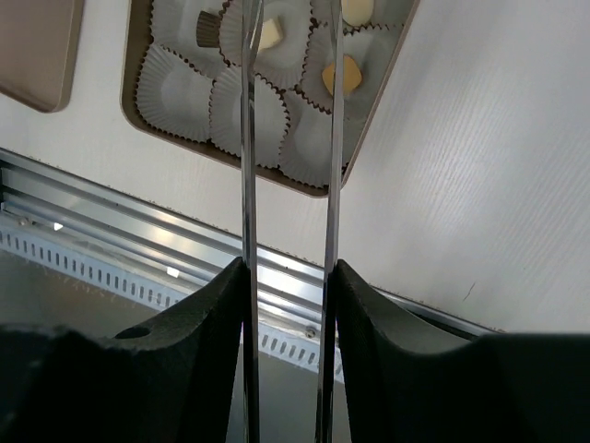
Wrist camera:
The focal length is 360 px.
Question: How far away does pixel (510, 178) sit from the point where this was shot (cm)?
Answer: 29.2

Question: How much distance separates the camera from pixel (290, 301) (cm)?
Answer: 38.3

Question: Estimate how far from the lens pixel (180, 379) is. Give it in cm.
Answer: 6.0

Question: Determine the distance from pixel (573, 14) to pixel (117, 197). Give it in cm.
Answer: 41.6

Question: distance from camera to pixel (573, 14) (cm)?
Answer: 24.4

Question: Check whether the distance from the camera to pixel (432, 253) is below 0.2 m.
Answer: No.

